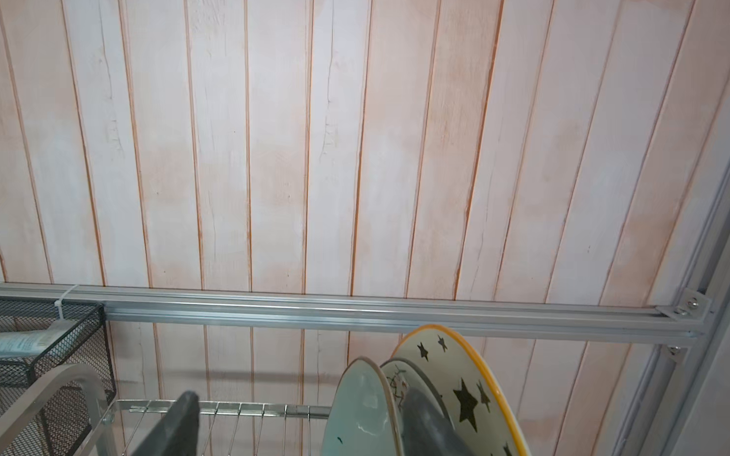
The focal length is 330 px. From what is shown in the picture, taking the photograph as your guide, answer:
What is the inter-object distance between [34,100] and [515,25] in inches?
22.39

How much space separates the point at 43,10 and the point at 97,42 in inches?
2.60

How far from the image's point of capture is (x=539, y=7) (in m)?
0.40

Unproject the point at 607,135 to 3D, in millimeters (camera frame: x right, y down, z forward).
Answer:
(276, -102, 446)

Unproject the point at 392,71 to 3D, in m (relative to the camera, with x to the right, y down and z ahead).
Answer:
(0.028, -0.170, 0.393)

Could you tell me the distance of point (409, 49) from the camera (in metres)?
0.39

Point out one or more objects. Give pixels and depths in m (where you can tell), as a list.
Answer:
- black-starred plate (463, 405): 0.216 m
- dish rack (239, 409)
- cream floral plate (399, 379)
- pale green plate (356, 441)

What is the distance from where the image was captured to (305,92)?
15.16 inches

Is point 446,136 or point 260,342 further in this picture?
point 260,342

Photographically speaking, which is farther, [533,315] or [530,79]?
[533,315]

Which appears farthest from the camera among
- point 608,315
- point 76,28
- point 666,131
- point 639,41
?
point 608,315

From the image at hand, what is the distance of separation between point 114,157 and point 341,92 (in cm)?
29.4

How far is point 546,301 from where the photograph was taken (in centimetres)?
51.0

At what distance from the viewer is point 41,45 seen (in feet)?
1.04

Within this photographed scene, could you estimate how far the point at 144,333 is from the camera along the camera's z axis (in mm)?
439

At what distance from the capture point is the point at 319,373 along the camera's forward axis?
49.6 cm

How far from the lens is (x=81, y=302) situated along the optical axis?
0.36 m

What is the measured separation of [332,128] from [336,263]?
0.17 meters
